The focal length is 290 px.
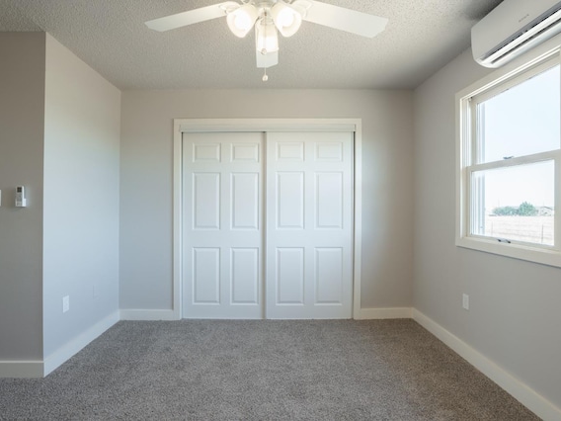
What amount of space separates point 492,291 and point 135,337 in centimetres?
285

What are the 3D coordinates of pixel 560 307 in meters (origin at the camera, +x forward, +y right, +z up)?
(1.62, 1.48, -0.51)

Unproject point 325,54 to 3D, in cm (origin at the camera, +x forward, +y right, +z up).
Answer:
(234, 35, 123)

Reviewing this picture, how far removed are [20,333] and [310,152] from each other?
9.16 ft

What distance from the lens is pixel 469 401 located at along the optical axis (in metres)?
1.81

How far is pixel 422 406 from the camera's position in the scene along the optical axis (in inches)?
69.0

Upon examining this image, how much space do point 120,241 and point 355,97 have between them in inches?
112

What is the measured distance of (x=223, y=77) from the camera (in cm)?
270

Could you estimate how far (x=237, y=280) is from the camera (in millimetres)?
3059

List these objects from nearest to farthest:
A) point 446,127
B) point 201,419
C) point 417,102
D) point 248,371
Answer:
point 201,419, point 248,371, point 446,127, point 417,102

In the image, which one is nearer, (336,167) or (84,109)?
(84,109)

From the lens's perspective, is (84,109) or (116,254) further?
(116,254)

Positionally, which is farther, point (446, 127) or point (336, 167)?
point (336, 167)

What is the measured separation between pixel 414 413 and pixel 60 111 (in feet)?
10.1

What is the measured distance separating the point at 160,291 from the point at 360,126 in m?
2.67

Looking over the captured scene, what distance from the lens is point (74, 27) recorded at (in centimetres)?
191

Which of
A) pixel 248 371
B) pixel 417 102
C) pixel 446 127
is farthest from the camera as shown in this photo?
pixel 417 102

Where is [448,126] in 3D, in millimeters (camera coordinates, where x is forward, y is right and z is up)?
(2530, 1405, 699)

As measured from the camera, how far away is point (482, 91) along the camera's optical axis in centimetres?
220

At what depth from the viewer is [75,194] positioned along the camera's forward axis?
2.29 metres

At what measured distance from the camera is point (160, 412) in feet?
5.35

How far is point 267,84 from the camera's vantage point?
2.90 meters

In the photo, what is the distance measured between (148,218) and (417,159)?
9.21 ft
